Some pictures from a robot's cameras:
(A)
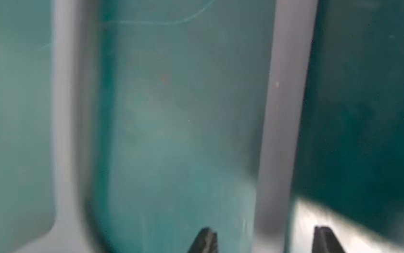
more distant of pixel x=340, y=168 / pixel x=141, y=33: pixel x=141, y=33
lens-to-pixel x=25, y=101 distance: 16.5 centimetres
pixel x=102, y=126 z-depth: 14.5 centimetres
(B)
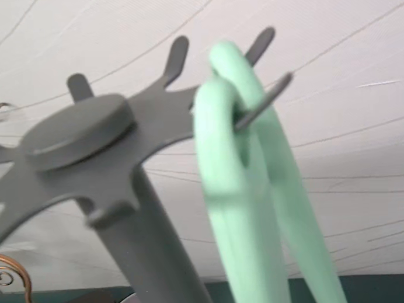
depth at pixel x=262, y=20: 41.9 centimetres
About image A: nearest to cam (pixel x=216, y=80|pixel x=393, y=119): pixel x=393, y=119
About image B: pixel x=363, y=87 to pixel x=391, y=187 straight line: 12.6 centimetres
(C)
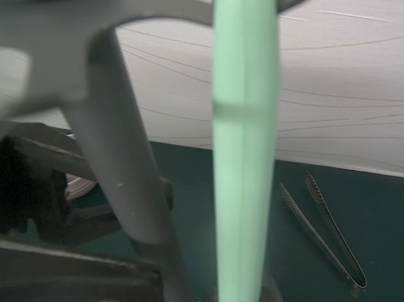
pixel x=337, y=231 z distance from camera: 44.3 centimetres
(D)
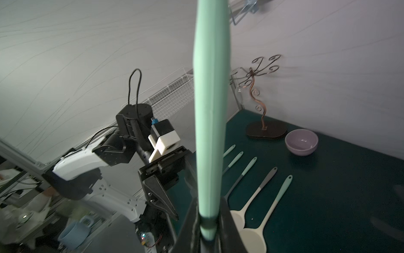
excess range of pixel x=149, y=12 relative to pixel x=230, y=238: 60.6 centimetres
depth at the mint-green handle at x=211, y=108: 5.0 centimetres
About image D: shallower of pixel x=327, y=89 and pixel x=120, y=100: pixel x=327, y=89
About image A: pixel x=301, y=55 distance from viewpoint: 9.3 centimetres
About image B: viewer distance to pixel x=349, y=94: 42.5 centimetres
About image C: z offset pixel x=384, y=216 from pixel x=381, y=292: 7.0 centimetres
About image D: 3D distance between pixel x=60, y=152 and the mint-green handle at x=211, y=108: 89.6 centimetres
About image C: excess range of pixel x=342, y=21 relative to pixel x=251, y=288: 29.4 centimetres
